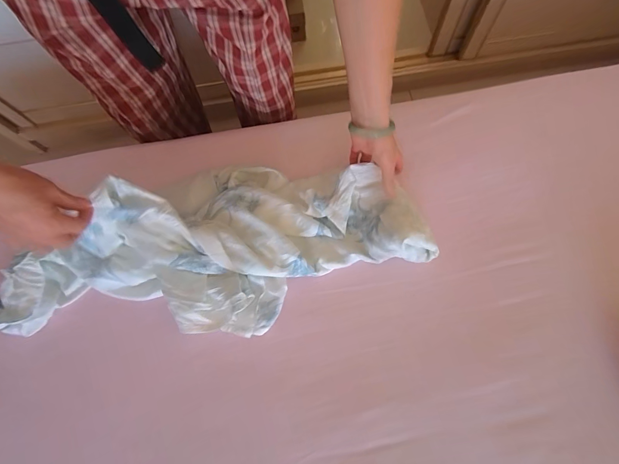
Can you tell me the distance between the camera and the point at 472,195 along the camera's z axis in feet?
2.167

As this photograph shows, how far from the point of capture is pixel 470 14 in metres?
0.957

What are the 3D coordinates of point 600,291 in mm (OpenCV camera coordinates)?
(482, 99, 509)

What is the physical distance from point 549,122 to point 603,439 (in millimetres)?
548

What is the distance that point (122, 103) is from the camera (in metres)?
0.616

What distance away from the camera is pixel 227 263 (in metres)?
0.514

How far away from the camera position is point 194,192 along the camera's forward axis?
23.10 inches

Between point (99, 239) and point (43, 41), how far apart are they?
284 millimetres

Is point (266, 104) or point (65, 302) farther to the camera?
point (266, 104)

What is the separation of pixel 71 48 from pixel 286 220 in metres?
0.397

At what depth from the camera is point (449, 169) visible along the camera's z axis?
683 mm

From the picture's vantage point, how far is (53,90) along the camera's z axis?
109.7 cm

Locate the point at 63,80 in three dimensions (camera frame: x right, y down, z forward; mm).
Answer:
(-785, -485, 1107)

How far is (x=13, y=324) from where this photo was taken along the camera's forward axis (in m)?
0.536

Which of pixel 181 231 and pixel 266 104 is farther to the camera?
pixel 266 104

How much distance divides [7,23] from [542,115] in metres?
1.191

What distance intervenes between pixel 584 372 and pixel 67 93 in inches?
60.57

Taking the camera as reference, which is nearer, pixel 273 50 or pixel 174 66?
pixel 273 50

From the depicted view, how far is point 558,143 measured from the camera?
0.602 m

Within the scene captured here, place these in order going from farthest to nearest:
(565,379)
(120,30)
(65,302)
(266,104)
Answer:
1. (266,104)
2. (65,302)
3. (565,379)
4. (120,30)

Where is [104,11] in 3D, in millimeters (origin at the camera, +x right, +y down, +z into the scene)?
(-258, -278, 437)

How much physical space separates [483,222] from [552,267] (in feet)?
0.475

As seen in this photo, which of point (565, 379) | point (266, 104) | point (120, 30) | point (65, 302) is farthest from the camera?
point (266, 104)
